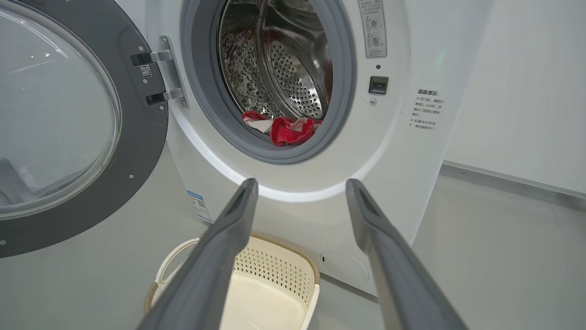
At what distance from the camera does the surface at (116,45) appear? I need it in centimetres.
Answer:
33.6 centimetres
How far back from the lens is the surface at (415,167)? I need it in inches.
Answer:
11.2 inches
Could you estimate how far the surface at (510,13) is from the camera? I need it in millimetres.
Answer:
516 millimetres
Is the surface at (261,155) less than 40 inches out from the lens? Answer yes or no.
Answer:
Yes
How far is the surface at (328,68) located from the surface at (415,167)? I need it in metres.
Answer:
0.467 metres
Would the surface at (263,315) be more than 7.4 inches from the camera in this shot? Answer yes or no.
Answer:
Yes
